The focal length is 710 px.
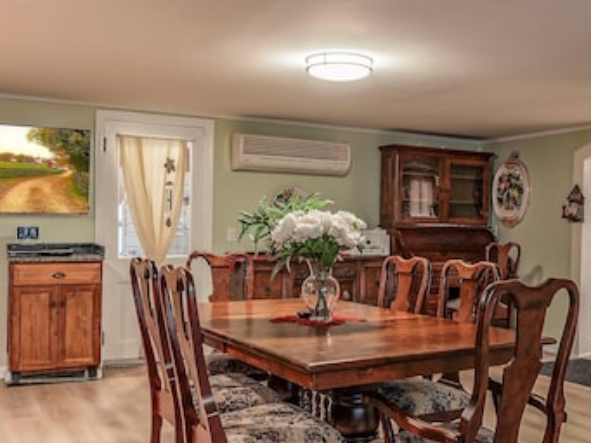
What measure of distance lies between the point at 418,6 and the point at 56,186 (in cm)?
354

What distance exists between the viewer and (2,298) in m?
5.52

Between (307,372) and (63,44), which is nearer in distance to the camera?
(307,372)

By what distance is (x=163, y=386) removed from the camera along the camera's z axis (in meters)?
2.95

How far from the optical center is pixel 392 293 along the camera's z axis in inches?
163

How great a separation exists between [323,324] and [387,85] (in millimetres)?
2309

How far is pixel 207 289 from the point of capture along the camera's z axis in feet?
20.5

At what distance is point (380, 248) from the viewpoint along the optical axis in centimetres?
674

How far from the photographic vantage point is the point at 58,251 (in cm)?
540

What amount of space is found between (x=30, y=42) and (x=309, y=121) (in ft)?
10.1

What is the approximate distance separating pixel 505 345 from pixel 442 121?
4.23m

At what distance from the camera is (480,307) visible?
190cm

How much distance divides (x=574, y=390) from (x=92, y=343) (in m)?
3.60

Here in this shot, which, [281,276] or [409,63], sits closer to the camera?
[409,63]

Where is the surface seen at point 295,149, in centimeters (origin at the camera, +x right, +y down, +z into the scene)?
(1, -64, 648)

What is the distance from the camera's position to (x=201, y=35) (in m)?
3.73

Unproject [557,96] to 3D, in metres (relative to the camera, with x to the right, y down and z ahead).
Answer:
(1.88, -0.90, 5.09)

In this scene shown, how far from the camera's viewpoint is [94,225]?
5858mm

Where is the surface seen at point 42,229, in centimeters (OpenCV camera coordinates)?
(-197, 7, 568)

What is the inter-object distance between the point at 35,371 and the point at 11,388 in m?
0.20

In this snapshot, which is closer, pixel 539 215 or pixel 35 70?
pixel 35 70

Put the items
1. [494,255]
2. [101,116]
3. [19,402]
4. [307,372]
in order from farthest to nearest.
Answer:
1. [494,255]
2. [101,116]
3. [19,402]
4. [307,372]

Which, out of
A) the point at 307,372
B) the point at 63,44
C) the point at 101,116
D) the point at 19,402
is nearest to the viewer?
the point at 307,372
